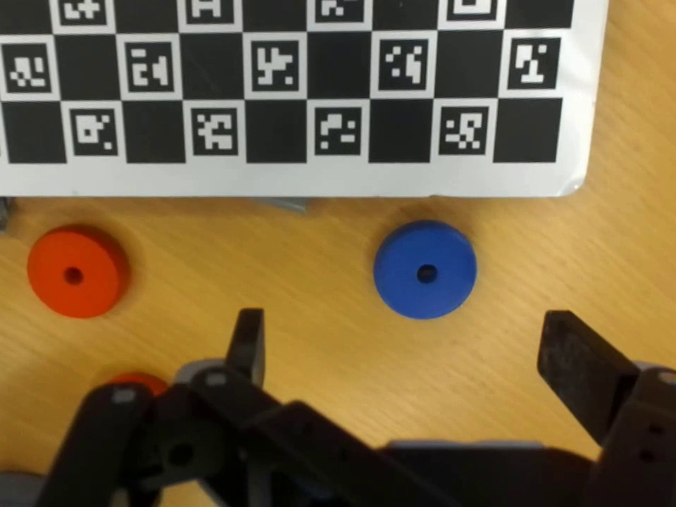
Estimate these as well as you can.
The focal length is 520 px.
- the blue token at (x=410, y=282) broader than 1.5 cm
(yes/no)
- yes
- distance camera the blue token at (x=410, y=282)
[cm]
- 19.3 cm
